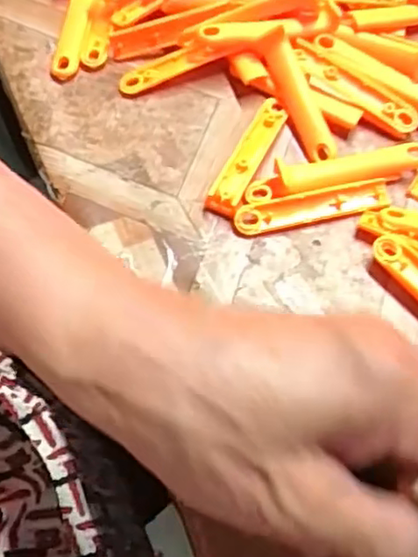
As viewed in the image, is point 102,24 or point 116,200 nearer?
point 116,200

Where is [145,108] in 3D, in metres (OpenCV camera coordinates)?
(-0.033, -0.089, 0.344)

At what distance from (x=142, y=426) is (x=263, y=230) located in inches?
6.05

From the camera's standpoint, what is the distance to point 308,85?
1.115ft

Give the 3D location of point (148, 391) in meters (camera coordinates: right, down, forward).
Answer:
(-0.016, 0.030, 0.169)

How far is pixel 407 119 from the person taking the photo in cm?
32.7

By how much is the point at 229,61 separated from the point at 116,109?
0.210 feet

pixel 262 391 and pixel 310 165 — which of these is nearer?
pixel 262 391

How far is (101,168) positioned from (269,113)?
91mm

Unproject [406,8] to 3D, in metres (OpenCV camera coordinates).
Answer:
(0.110, -0.150, 0.360)

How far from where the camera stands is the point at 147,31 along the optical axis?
0.35m

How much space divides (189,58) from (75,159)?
8.1 centimetres

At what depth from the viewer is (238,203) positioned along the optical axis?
1.011 ft

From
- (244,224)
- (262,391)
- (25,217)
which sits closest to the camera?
(262,391)

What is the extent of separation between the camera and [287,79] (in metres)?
0.34

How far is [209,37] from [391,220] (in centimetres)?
13.3

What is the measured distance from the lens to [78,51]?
35.6 cm

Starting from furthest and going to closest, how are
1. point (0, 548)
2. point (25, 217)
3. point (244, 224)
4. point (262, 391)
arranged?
point (244, 224), point (0, 548), point (25, 217), point (262, 391)

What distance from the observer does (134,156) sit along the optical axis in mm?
328

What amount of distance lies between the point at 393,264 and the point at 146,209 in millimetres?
118

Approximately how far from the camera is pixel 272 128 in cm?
33.4

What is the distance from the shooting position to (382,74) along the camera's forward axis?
1.108ft
